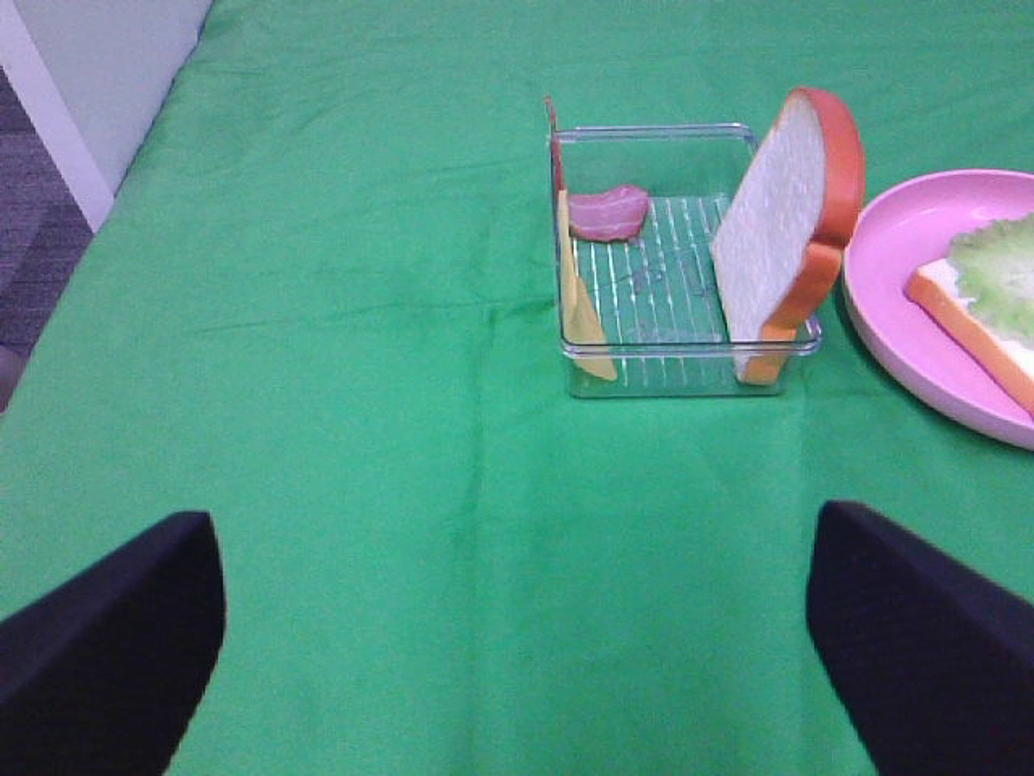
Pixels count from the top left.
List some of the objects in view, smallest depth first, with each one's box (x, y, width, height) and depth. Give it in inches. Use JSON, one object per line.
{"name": "bread slice", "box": [711, 87, 153, 298], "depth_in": 16.0}
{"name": "green lettuce", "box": [947, 212, 87, 136], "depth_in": 18.0}
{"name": "bread slice", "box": [905, 259, 129, 156], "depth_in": 18.2}
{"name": "pink plate", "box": [843, 170, 191, 279], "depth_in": 20.2}
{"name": "pink toy food", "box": [569, 184, 80, 58], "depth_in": 21.0}

